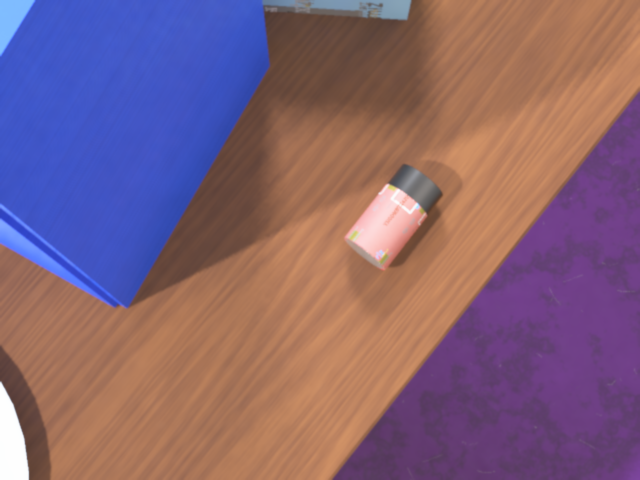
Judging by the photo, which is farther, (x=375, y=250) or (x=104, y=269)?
(x=375, y=250)

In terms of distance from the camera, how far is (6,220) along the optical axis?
0.57m

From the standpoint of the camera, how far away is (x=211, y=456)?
2.870ft

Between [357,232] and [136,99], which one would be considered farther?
[357,232]

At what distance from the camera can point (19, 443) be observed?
2.807 ft

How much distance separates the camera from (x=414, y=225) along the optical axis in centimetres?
87.3

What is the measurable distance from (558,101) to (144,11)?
40.6cm

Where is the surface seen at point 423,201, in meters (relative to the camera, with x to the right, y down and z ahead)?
(0.065, -0.024, 0.871)

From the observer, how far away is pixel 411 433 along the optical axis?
71.31 inches

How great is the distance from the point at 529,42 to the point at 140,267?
29.6 cm

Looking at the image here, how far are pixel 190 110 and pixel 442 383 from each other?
3.668ft

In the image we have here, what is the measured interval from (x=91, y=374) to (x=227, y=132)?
0.18m

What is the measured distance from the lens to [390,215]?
0.87 meters

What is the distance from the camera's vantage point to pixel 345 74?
915 mm

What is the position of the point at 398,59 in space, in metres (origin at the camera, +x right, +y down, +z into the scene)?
(0.052, -0.119, 0.916)

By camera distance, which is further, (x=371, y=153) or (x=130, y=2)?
(x=371, y=153)

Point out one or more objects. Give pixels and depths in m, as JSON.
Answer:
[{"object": "battery", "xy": [394, 216], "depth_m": 0.866}]

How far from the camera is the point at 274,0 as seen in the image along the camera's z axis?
898 millimetres
